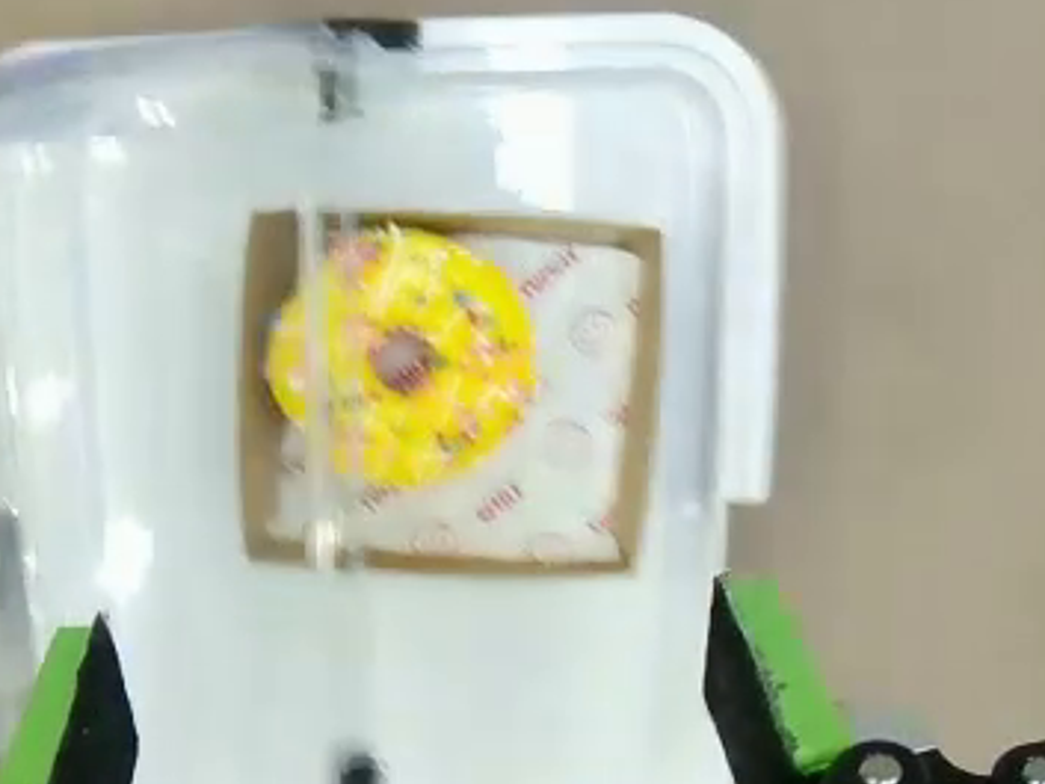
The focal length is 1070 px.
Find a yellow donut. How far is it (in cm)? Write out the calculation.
Position in the image: (424, 371)
Opposite edges: (324, 275), (493, 444)
Size in pixels = sqrt((493 - 324)^2 + (444 - 275)^2) = 239 px
True size: about 8.4 cm
Distance from the camera = focal length * true size / size in pixels = 1070 * 8.4 / 239 = 37.6 cm
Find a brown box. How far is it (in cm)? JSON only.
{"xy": [273, 232], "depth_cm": 37.1}
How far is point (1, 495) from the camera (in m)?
0.415
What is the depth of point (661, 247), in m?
0.369
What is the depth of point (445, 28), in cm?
35.9
